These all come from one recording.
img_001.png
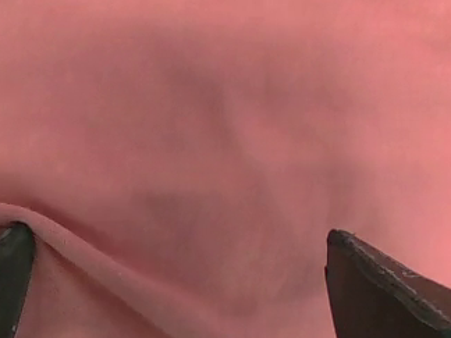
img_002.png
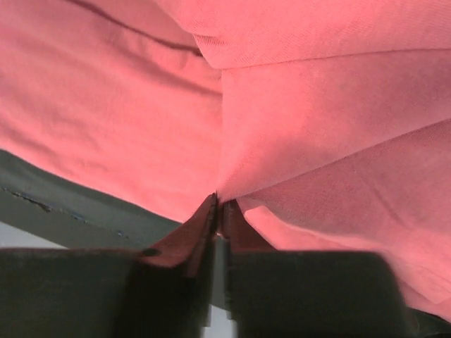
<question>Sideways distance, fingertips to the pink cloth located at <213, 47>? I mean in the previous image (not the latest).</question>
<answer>Looks like 1.0 centimeters right.</answer>
